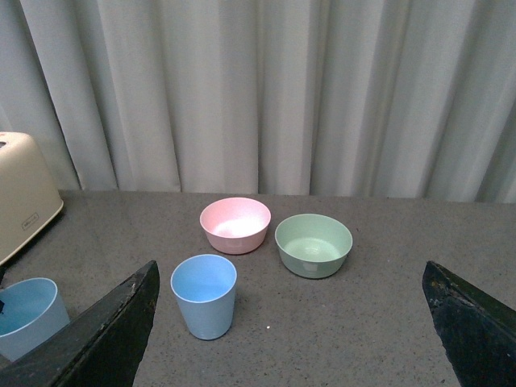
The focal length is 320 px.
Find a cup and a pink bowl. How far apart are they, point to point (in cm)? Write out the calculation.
Cup: pixel (203, 281), depth ≈ 41.5 cm
Pink bowl: pixel (234, 222), depth ≈ 59.9 cm
Offset across the image ≈ 6.8 cm
Depth offset = 59.9 − 41.5 = 18.4 cm
Distance = √(offset across the image² + depth offset²) = √(6.8² + 18.4²) = 19.6 cm
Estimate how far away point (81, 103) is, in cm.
60.1
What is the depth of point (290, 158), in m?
0.667
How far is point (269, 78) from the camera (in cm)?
60.4
